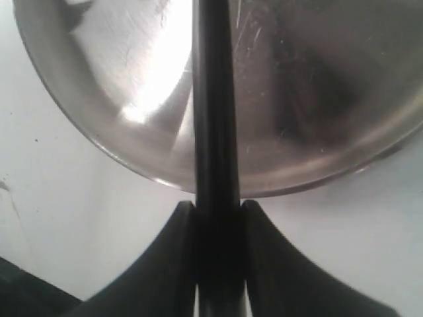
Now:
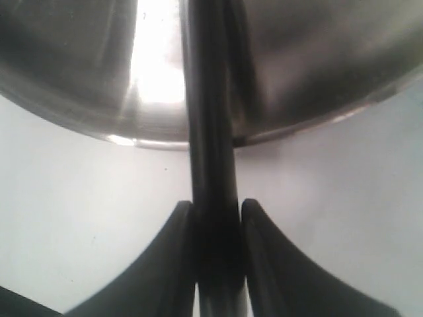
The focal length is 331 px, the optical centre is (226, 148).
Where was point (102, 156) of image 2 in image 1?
[166, 198]
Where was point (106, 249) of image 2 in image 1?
hidden
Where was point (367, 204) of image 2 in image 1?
[371, 244]
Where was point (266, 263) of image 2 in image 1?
on the gripper
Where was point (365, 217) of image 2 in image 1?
[370, 254]
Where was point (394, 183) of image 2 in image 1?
[391, 228]
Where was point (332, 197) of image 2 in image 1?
[343, 237]
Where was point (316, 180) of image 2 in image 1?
[330, 223]
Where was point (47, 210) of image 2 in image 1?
[121, 239]
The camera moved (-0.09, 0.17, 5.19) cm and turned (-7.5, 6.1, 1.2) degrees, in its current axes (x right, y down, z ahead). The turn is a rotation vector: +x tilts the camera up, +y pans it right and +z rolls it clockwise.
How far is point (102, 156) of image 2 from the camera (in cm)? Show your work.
In image 1: (166, 198)
Lens distortion: small
Without the rotation = (166, 198) rotated by (7.5, -6.1, -1.2) degrees = (130, 157)
Disparity in x = 130 - 102 = 28 px
Pixels from centre = 130 - 226 = -96 px
Depth = (focal length × move right - pixels from centre × move ahead) / disparity = (331 × (-0.09) - (-96) × 5.19) / 28 = (-29.79 - (-498.24)) / 28 = 468.45 / 28 = 16.7 cm
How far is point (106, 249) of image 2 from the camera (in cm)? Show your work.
In image 1: hidden, so can't triangulate
Depth by eye ≈ 18.3 cm
